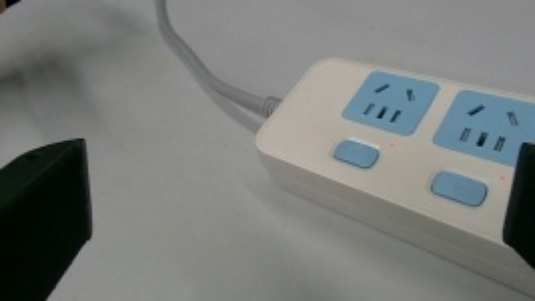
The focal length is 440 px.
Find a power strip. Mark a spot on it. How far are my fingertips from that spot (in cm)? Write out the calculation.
Where the fingertips would meet: pixel (286, 145), depth ≈ 11.2 cm
Power strip: pixel (389, 143), depth ≈ 18.2 cm
Forward = object depth - fingertip depth = 18.2 - 11.2 = 7.0 cm
Right of the fingertips ≈ 4.9 cm
Down from the fingertips ≈ 0.3 cm
Total distance = √(forward² + right² + down²) = √(7.0² + 4.9² + 0.3²) = 8.5 cm
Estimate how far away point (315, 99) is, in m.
0.214
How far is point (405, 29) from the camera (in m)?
0.275
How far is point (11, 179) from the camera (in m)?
0.073
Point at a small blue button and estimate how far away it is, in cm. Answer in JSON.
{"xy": [457, 187], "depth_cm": 15.9}
